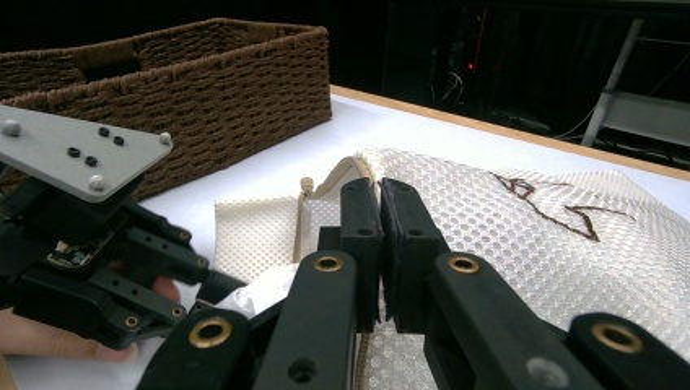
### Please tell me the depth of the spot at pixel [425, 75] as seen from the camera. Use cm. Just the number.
155.6

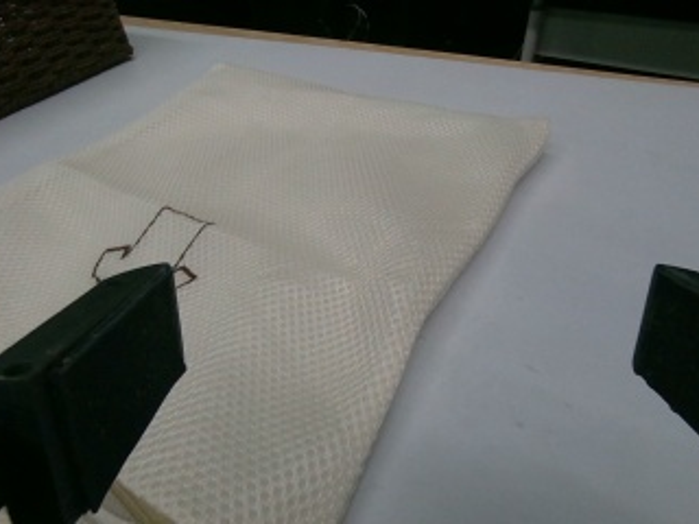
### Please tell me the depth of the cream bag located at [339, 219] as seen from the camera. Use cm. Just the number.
26.3

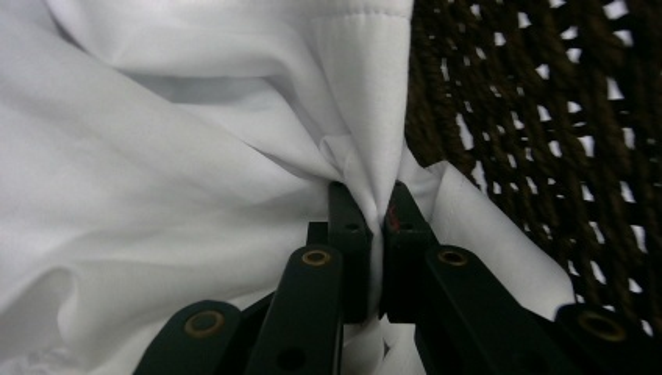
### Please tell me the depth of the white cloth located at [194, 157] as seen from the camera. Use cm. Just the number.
9.9

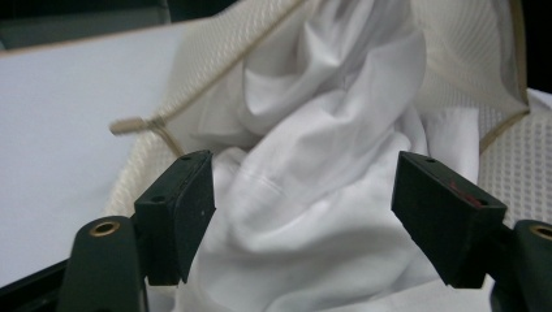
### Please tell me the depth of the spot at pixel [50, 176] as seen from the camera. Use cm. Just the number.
18.5

